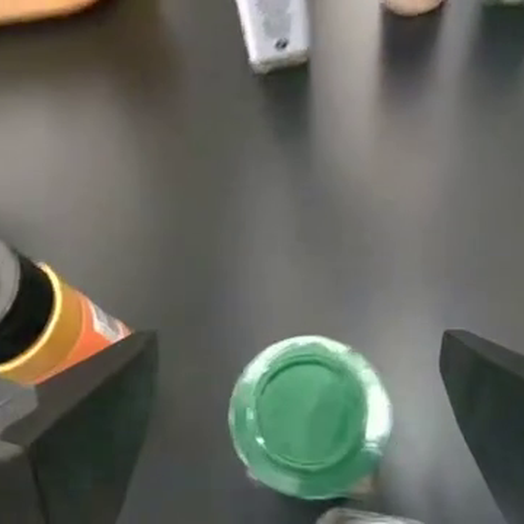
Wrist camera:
For this image, determine the depth of the green-lidded spice jar at (310, 402). Answer: approximately 13.2 cm
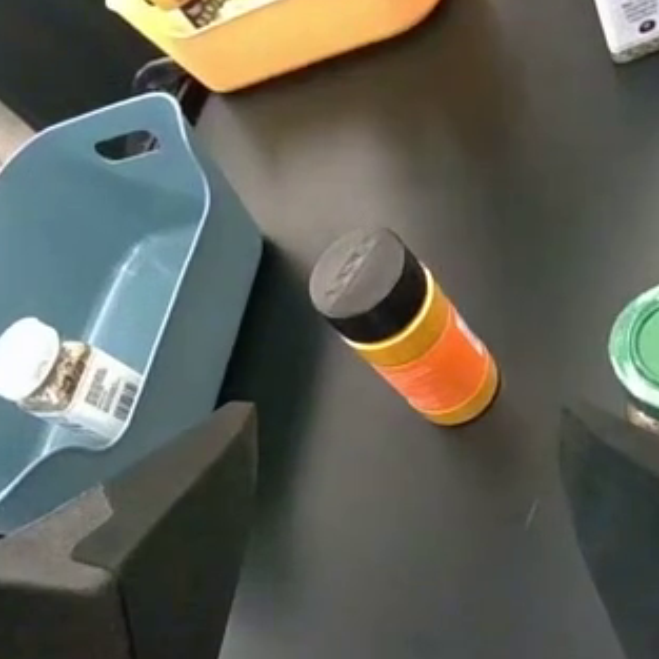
For this image, determine the depth of the black lid at (367, 285). Answer: approximately 27.0 cm
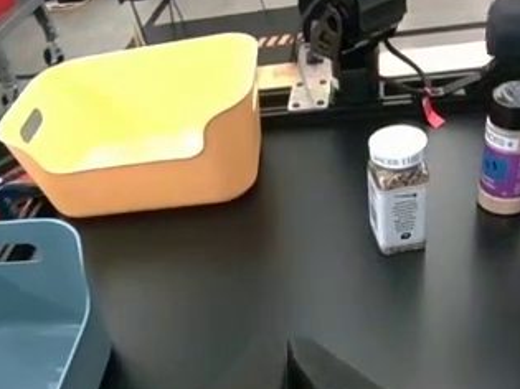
For this image, determine the depth of the white-lidded spice jar at (398, 173). Answer: approximately 42.5 cm
